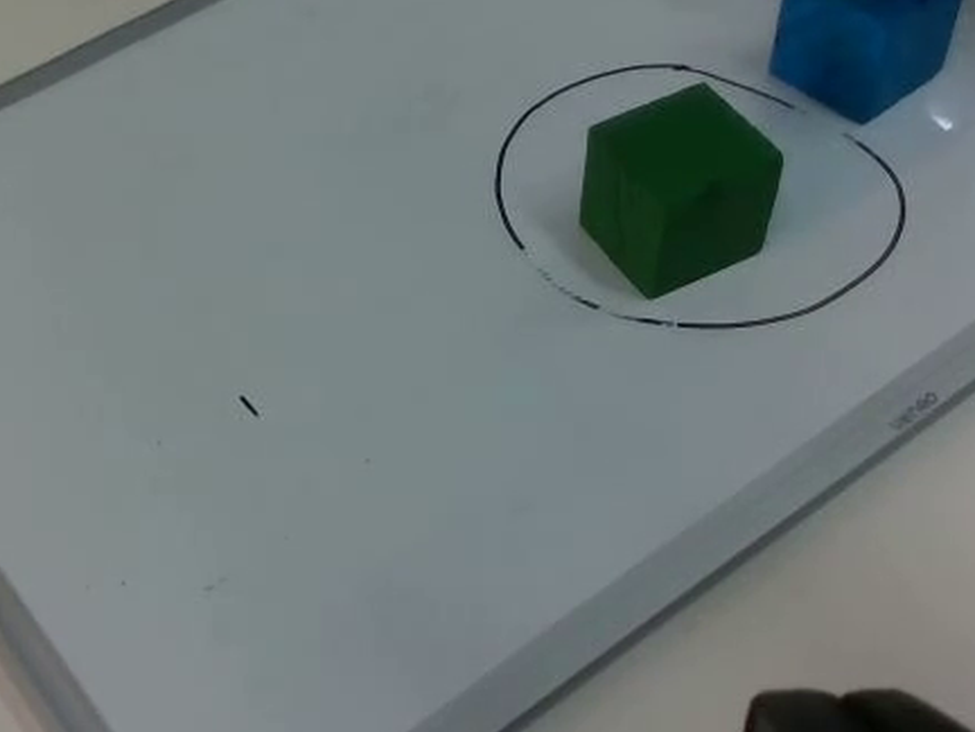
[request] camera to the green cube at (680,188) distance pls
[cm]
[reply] 48.2 centimeters
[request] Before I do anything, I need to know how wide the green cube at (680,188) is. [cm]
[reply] 7.4 centimeters
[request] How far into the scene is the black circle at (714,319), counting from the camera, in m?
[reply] 0.507 meters
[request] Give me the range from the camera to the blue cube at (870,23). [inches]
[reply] 21.2 inches
